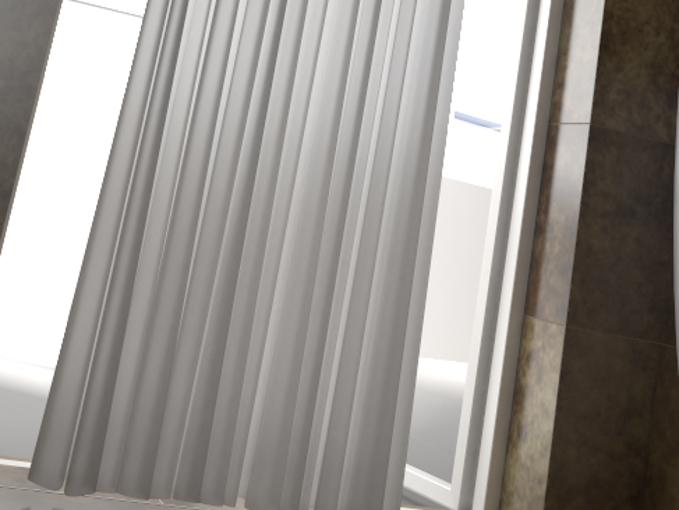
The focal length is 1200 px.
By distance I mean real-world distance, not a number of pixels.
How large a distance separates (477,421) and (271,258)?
2.12 ft

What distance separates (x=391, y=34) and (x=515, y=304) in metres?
0.60

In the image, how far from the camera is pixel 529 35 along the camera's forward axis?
2.43 meters

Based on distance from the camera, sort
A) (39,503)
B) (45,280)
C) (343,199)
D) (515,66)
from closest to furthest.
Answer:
(39,503) < (343,199) < (515,66) < (45,280)

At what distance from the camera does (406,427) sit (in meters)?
2.14

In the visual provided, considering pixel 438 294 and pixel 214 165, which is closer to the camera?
pixel 214 165

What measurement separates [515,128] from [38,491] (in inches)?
43.1

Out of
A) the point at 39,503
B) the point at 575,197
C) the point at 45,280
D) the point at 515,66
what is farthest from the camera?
the point at 45,280

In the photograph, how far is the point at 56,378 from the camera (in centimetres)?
187

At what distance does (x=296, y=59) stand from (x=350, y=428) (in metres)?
0.59

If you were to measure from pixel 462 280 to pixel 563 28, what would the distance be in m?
0.54

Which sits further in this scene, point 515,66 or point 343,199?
point 515,66

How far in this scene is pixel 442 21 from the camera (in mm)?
2065

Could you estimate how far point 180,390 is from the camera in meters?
1.94

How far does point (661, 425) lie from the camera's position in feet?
7.65

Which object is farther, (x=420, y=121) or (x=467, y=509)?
(x=467, y=509)

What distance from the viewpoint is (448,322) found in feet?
8.36

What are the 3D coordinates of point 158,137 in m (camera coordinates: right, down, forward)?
(-0.28, -0.17, 1.88)

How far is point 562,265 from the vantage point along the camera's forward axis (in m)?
2.30

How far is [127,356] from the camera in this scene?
6.26 feet

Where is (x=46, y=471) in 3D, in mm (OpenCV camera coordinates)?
(-416, 293, 1865)

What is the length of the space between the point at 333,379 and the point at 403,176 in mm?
338

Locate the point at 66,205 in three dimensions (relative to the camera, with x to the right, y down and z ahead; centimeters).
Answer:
(-96, -17, 436)
